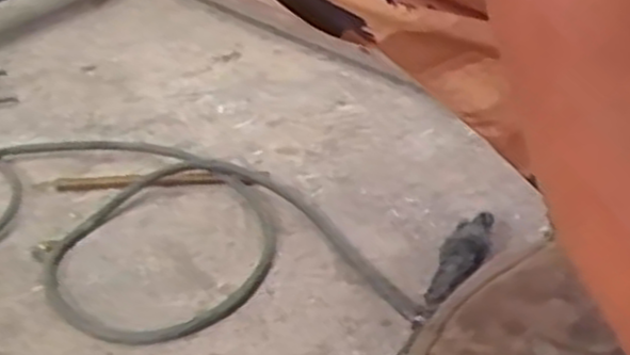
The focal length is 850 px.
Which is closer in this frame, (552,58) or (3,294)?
(552,58)

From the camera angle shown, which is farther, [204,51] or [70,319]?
[204,51]

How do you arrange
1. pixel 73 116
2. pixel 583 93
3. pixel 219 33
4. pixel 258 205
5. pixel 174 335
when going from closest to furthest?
1. pixel 583 93
2. pixel 174 335
3. pixel 258 205
4. pixel 73 116
5. pixel 219 33

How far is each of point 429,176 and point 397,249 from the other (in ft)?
0.244

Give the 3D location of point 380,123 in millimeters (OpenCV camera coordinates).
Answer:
(49, -41, 649)

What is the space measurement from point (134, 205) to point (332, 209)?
135mm

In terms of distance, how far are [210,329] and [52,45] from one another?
36.9 centimetres

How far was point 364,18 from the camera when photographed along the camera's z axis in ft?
1.114

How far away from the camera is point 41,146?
2.095ft

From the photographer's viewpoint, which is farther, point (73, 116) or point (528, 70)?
point (73, 116)

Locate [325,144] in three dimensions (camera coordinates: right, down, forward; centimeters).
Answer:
(0.8, -2.4, 63.4)

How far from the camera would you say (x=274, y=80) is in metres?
0.703

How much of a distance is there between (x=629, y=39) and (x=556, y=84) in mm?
21

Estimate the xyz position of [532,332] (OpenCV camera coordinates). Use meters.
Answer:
(0.107, 0.076, 0.423)

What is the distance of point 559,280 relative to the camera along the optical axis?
0.438 m

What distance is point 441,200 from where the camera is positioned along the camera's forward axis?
57.6 cm

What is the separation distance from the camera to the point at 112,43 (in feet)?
2.440

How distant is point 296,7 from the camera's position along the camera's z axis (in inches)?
14.41

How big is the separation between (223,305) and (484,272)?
0.153m

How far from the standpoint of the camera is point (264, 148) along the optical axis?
635 mm

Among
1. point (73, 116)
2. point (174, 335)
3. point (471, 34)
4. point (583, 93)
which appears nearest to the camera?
point (583, 93)

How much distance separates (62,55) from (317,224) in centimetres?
31.2

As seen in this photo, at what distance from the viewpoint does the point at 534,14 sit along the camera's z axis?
21.9 cm
